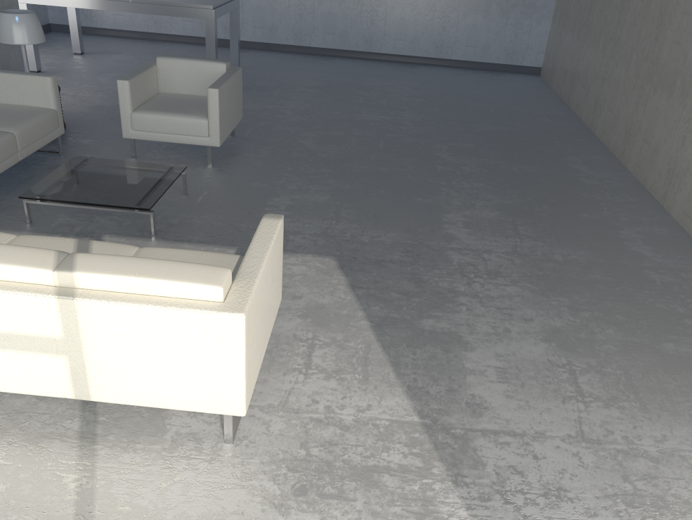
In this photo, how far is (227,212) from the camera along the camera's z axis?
161 inches

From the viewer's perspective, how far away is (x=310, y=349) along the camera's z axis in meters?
2.86

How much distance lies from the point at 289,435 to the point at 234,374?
40cm

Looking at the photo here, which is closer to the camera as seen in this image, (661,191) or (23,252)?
(23,252)

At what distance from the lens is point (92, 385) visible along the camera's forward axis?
2.21 m

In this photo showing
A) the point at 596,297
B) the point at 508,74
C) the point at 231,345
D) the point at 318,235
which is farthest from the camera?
the point at 508,74

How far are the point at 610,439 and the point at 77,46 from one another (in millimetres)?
7676

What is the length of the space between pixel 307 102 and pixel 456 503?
520cm

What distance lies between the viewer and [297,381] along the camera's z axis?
105 inches

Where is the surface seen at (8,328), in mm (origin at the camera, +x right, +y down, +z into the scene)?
(-1138, 230, 2114)

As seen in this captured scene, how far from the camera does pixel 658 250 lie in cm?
404

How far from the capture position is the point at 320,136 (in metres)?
5.62

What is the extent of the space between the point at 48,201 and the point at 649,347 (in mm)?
3393

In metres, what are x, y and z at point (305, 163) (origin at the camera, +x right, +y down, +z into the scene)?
(-0.33, -0.77, 4.99)

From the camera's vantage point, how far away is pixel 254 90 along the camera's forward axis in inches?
272

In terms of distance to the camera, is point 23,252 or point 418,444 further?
point 418,444

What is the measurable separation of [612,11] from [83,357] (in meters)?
6.08

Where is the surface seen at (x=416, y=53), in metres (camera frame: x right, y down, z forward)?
(0.99, -2.91, 8.80)

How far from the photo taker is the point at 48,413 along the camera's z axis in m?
2.39

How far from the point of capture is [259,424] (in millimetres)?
2418

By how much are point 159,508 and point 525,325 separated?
1.94 metres

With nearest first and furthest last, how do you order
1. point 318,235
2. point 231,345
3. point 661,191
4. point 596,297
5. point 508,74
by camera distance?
point 231,345 → point 596,297 → point 318,235 → point 661,191 → point 508,74
